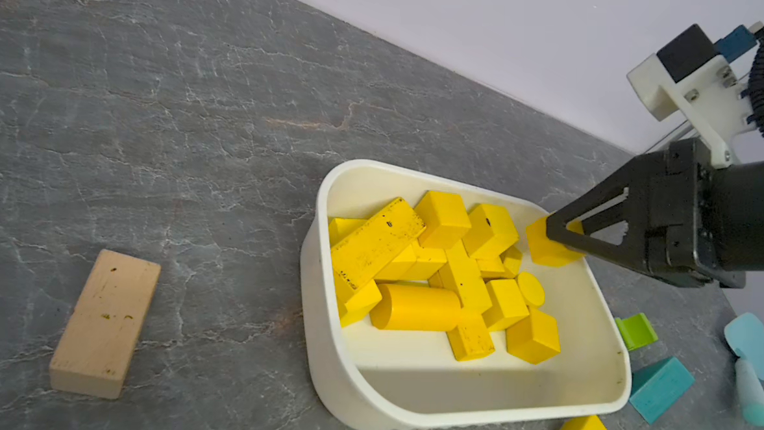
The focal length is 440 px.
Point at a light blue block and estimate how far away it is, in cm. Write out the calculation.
Position in the image: (663, 380)
Opposite edges: (634, 407), (681, 362)
Size in pixels = √((681 - 634)² + (407 - 362)²) = 65 px
Actual size ≈ 6.0 cm
Depth = focal length × actual size / size in pixels = 440 × 6.0 / 65 = 40.6 cm
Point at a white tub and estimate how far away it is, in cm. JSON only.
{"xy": [390, 380], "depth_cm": 29.5}
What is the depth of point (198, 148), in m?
0.319
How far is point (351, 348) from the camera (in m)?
0.294
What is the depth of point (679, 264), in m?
0.232
